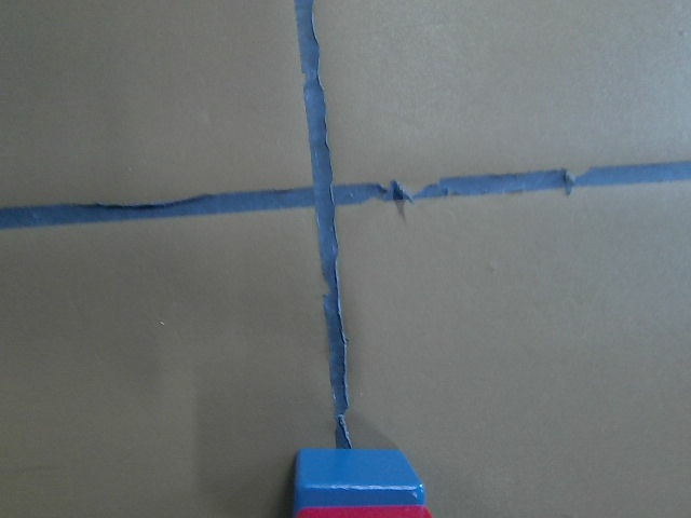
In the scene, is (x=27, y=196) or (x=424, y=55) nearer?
(x=27, y=196)

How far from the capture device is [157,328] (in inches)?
9.19

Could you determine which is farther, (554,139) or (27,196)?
(554,139)

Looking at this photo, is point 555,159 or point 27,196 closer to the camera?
point 27,196

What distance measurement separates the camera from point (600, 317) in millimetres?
252

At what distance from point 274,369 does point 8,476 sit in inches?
4.98

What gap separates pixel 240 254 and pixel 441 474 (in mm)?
142

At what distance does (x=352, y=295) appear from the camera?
24.2 centimetres

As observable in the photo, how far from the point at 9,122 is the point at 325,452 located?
21.3cm

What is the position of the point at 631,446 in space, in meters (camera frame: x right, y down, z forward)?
(0.142, 0.092, 0.249)

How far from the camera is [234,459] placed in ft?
0.761

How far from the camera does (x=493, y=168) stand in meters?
0.253

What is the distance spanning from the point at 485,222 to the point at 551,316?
5.7 centimetres

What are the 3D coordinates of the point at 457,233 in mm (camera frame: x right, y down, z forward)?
(55, -14, 249)

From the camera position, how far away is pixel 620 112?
0.859 feet

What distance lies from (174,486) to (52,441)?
0.191ft

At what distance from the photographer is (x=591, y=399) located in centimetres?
24.9

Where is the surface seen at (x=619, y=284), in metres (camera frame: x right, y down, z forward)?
(0.139, 0.011, 0.255)

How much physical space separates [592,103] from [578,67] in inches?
0.79

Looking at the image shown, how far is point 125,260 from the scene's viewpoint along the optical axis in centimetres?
23.5

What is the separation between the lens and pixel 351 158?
9.74 inches
